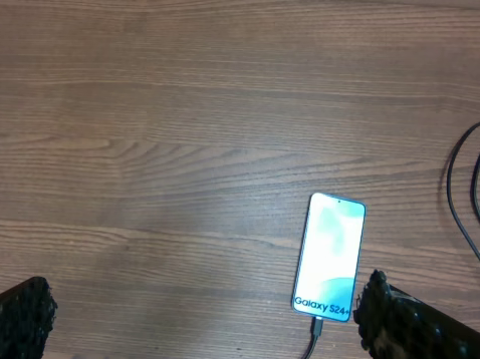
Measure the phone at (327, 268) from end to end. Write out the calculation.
Physical size ≈ 15.8 cm
Endpoints: (319, 316), (341, 198)
Size in pixels = √((341 - 319)² + (316 - 198)²) = 120 px
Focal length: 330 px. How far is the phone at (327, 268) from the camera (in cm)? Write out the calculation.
Distance = focal length · physical size / size in pixels = 330 · 15.8 / 120 = 43.5 cm
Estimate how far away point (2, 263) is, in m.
0.431
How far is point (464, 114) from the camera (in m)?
0.478
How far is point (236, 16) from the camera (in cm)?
50.4
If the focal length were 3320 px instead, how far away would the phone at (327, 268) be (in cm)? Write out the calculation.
Distance = focal length · physical size / size in pixels = 3320 · 15.8 / 120 = 437.1 cm
